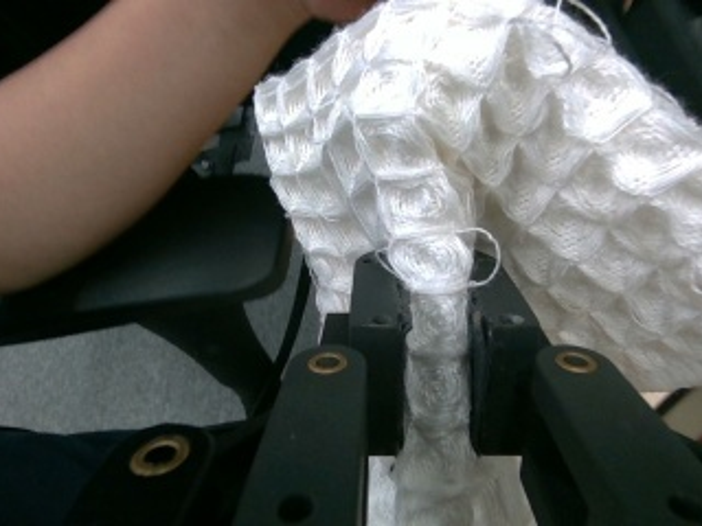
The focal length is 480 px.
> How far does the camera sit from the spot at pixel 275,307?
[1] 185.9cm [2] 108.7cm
2
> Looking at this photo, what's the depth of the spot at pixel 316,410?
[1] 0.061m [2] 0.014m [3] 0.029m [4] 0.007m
1
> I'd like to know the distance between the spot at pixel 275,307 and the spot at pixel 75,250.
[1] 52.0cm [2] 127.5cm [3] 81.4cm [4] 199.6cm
3
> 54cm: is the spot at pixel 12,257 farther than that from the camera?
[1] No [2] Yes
1
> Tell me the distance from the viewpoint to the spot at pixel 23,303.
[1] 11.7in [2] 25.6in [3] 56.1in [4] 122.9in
1
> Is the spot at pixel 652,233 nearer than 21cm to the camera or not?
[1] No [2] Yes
2
